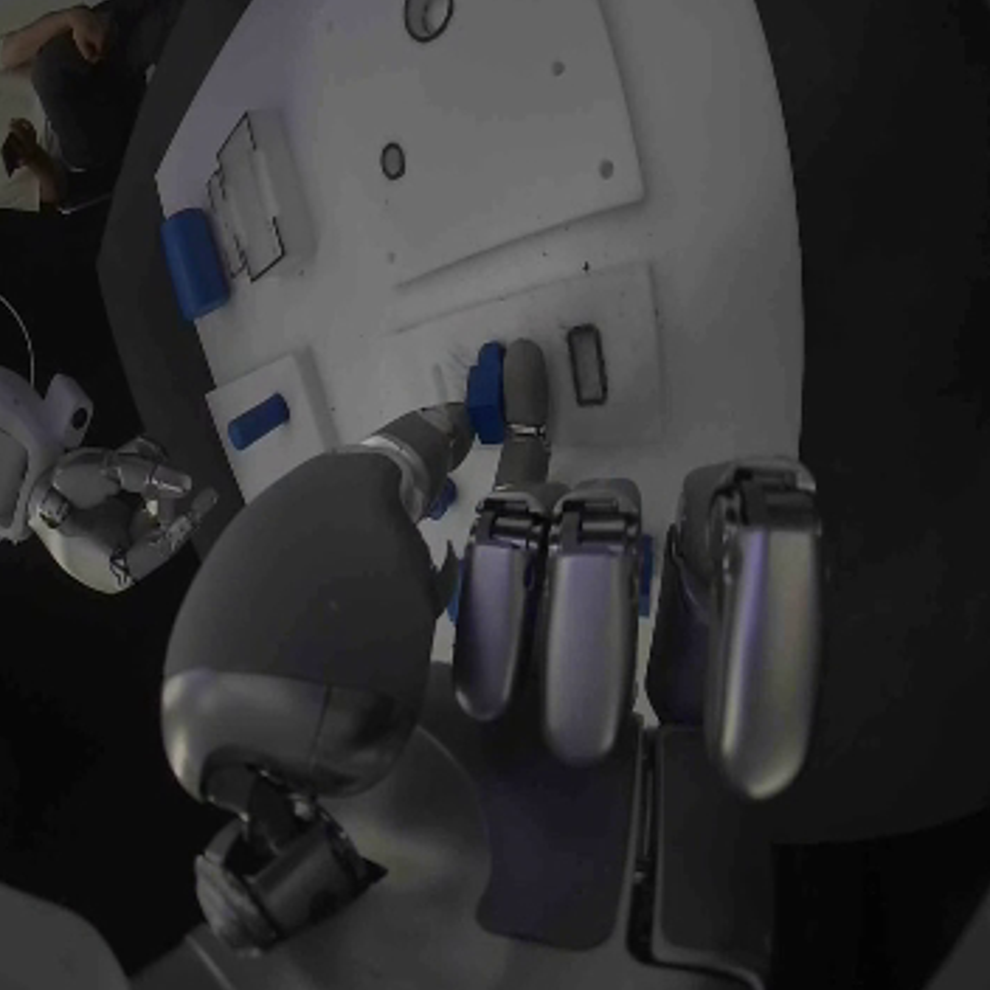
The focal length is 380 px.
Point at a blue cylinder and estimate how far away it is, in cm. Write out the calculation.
Position in the image: (189, 248)
Edges: (178, 211), (208, 310)
Span in pixels = sqrt((208 - 178)^2 + (310 - 211)^2) = 103 px
True span: about 6.3 cm
Depth = focal length * true span / span in pixels = 380 * 6.3 / 103 = 23.2 cm
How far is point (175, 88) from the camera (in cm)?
21.4
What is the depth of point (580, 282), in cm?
12.2
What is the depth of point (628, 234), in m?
0.113
